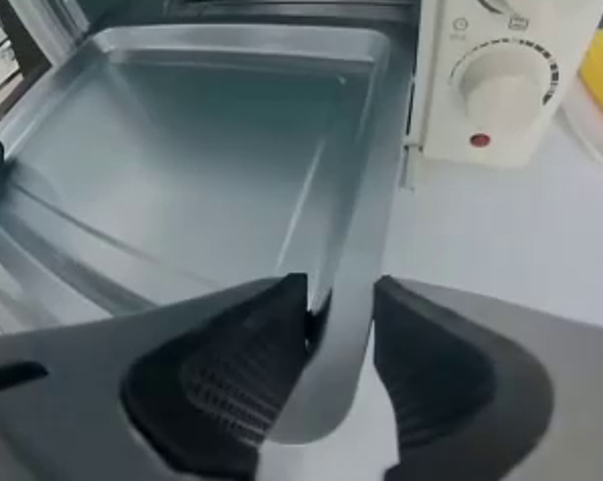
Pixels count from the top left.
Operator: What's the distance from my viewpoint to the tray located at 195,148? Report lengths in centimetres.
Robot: That's 17.4 centimetres.
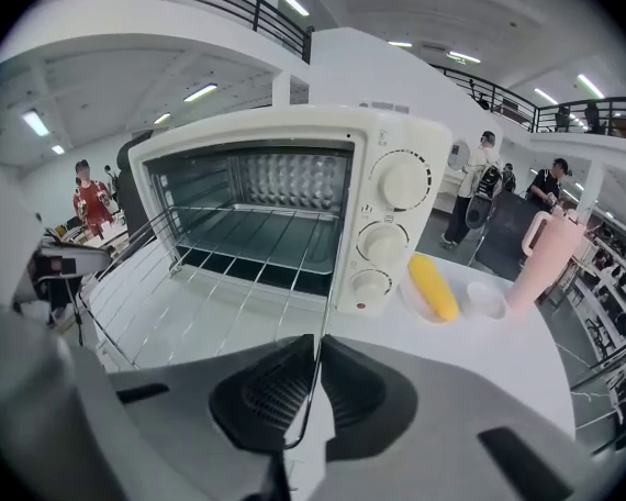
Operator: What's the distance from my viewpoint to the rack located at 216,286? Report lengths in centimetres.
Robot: That's 26.6 centimetres.
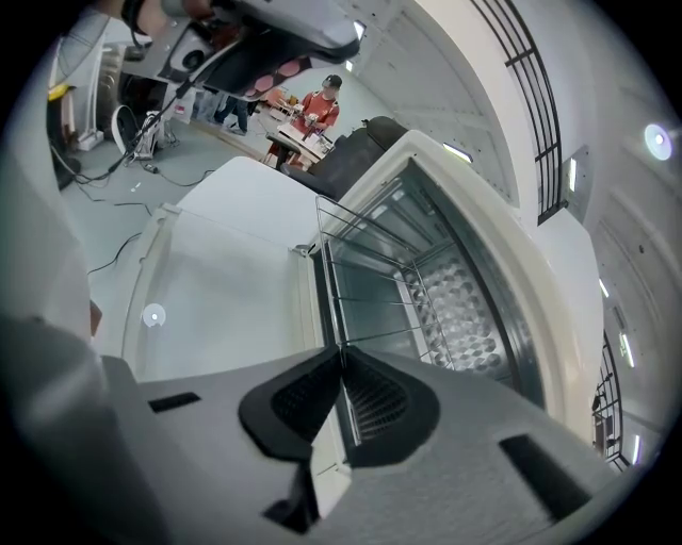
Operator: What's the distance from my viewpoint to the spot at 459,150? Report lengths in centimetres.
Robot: That's 269.3 centimetres.
